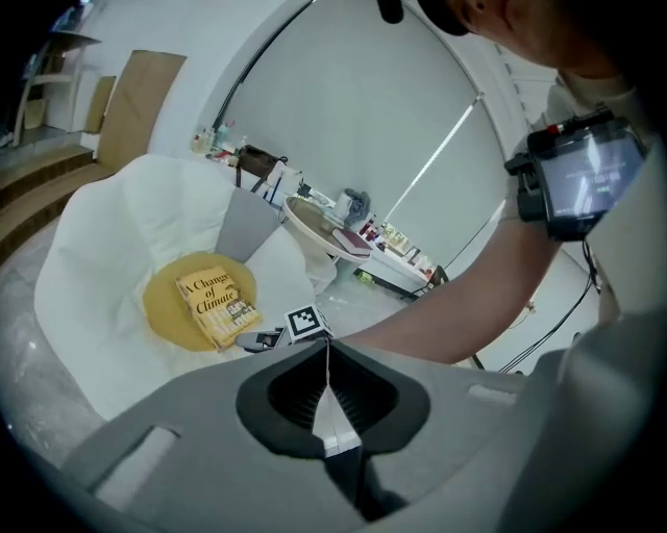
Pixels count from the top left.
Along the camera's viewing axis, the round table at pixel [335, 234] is 0.776 meters out.
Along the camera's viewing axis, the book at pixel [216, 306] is 0.377 meters out.
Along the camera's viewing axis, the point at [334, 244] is 0.699 meters out.
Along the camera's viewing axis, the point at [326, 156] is 1.150 meters out.
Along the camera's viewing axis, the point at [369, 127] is 1.048 meters out.
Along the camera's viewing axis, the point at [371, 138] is 1.109 meters out.
